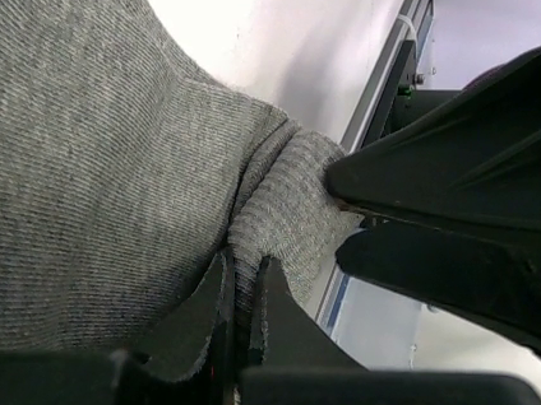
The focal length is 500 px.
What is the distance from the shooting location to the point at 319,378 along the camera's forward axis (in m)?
0.033

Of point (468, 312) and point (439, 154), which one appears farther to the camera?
point (468, 312)

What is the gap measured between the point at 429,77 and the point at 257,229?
22.81 inches

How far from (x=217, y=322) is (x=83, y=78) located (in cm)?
5.4

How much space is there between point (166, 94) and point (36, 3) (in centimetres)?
4.1

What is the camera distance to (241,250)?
14.4cm

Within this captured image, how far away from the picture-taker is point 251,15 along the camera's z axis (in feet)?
0.577

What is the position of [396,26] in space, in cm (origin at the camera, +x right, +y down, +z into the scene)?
(10.7, -15.1, 42.6)

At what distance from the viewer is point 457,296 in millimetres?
181

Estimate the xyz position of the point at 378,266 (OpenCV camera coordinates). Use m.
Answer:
(0.041, 0.025, 0.191)

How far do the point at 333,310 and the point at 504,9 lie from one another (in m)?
0.472

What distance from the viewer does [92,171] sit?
0.102 meters

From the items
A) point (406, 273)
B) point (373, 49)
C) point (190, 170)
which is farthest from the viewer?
point (373, 49)

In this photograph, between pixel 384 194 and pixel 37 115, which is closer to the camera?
pixel 37 115

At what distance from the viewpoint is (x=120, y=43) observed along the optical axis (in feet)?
0.341

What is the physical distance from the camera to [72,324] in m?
0.105

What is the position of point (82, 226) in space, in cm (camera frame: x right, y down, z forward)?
(-3.9, 0.5, 10.2)

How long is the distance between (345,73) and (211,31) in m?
0.159

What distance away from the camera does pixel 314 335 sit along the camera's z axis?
87mm

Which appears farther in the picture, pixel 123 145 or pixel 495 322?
pixel 495 322

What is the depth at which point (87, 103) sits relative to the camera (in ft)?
0.322

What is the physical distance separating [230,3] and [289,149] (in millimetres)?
51

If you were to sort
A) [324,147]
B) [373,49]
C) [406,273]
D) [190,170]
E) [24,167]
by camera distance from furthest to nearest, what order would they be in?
[373,49] → [406,273] → [324,147] → [190,170] → [24,167]
